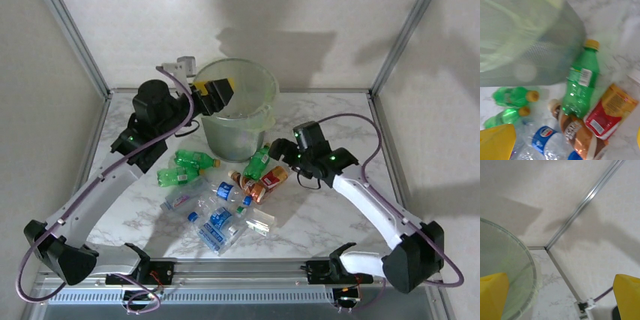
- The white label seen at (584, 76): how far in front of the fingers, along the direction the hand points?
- 15.9 centimetres more.
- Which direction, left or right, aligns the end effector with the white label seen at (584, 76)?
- I'm going with right.
